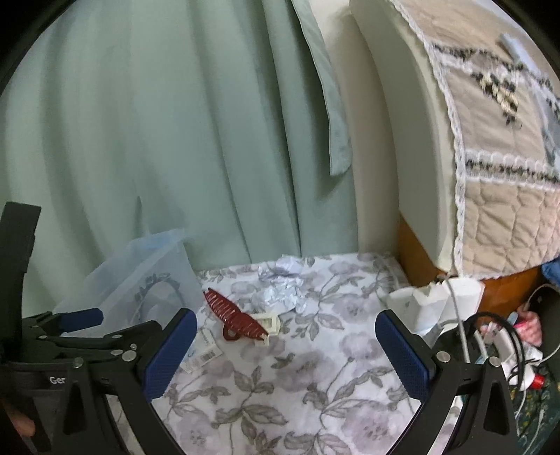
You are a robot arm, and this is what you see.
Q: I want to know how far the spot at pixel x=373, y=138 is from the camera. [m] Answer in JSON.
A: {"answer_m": 0.316}
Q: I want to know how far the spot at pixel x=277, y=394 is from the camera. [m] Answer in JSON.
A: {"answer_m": 0.217}
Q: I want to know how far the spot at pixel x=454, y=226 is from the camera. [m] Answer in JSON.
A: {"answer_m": 0.194}
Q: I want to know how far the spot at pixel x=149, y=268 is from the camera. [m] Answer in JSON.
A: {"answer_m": 0.272}
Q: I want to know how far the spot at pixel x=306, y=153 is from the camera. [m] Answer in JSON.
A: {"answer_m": 0.335}
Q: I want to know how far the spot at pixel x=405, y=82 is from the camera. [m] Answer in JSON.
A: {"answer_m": 0.180}
